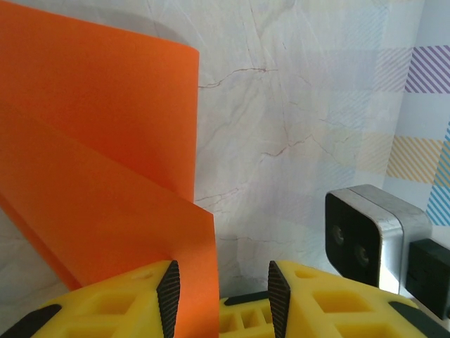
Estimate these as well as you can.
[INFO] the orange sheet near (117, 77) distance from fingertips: 0.069m
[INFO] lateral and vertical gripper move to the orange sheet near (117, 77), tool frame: left by 0.029m; up by 0.062m
